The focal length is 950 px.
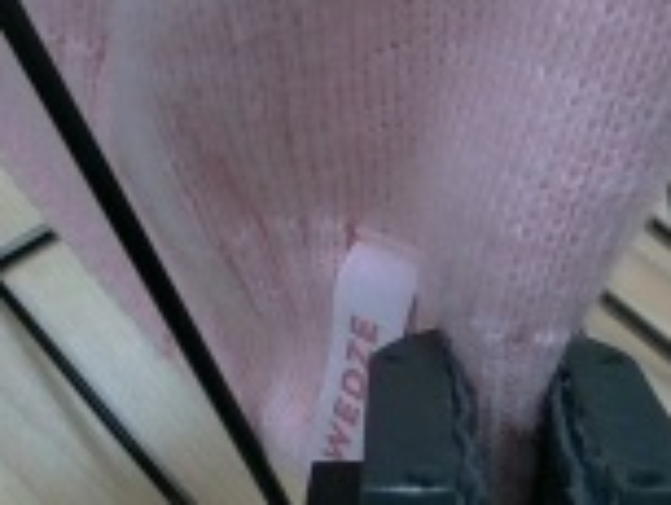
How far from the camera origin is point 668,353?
25.1 cm

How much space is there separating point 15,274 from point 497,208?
0.21 meters

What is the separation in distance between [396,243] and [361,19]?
35 millimetres

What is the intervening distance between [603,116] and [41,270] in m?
0.22

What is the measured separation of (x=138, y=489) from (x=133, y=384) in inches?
1.20

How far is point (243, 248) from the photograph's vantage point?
140mm

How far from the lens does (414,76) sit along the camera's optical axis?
10.7 cm

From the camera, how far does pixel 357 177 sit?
0.13m

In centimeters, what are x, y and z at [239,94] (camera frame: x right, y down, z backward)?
(-1.1, -1.8, -11.6)

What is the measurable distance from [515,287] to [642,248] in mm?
196

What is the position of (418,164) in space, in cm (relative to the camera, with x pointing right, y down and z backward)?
(1.1, -1.1, -11.8)

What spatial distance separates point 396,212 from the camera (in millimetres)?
127

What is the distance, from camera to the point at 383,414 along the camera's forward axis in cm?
8.9

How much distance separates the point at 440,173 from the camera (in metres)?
0.11

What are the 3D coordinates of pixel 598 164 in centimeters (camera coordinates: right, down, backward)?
(2.5, -0.8, -8.8)

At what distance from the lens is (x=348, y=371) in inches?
5.41

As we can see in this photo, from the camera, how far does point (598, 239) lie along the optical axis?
9.1 cm
